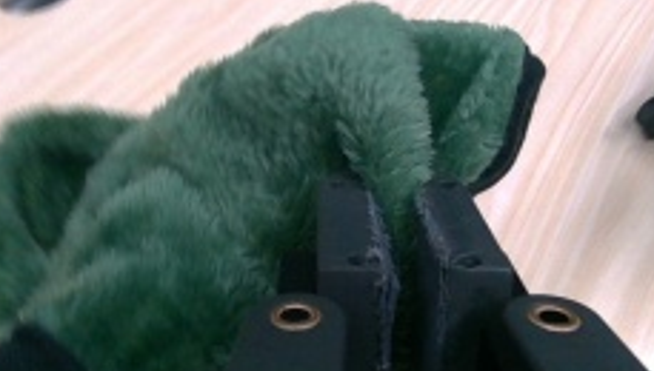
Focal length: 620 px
If I'm looking through this camera, how far away is point <378, 201>?
A: 15.2 centimeters
B: 10.4 centimeters
B
depth of point <252, 201>
A: 4.9 centimeters
B: 11.7 centimeters
C: 7.6 centimeters
D: 3.2 centimeters
B
What's the camera's distance to point <564, 21>?
A: 22.5 centimeters
B: 36.7 centimeters
B
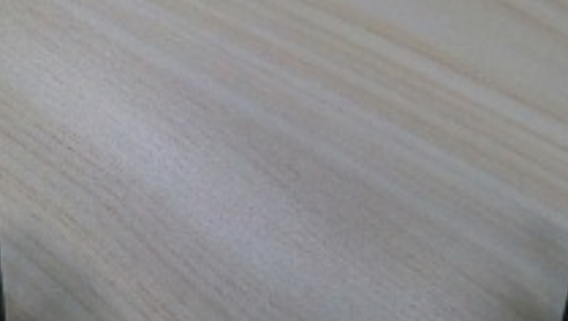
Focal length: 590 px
If I'm looking through this camera, how far away is point <23, 295>?
A: 2.2 centimeters
B: 4.7 centimeters
C: 1.0 centimeters
D: 9.9 centimeters
D
depth of point <91, 297>
A: 10.0 centimeters
B: 4.9 centimeters
C: 20.4 centimeters
A
What's the camera's distance to point <550, 221>?
A: 78.3 centimeters
B: 11.5 centimeters
C: 21.8 centimeters
D: 41.3 centimeters
B
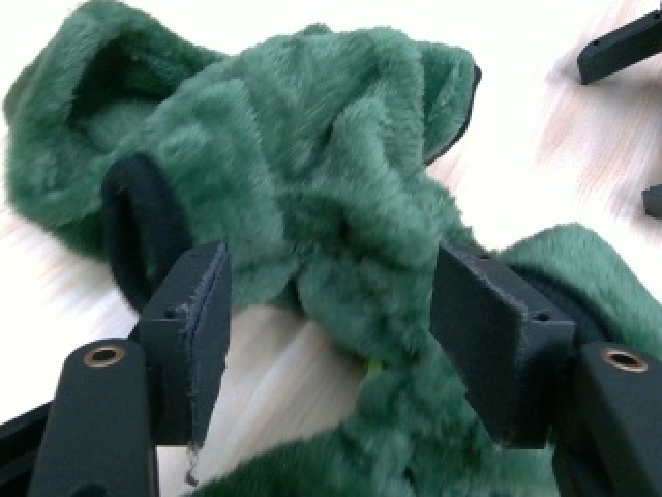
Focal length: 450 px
If I'm looking through this camera, how far away is point <274, 346>?
A: 16.5 centimeters
B: 162.0 centimeters
C: 35.3 centimeters
D: 75.7 centimeters
A
depth of point <576, 143>
A: 16.6 centimeters
B: 25.1 centimeters
B
What's the camera's distance to point <125, 90>?
A: 17.6 centimeters
B: 27.7 centimeters
C: 43.6 centimeters
A
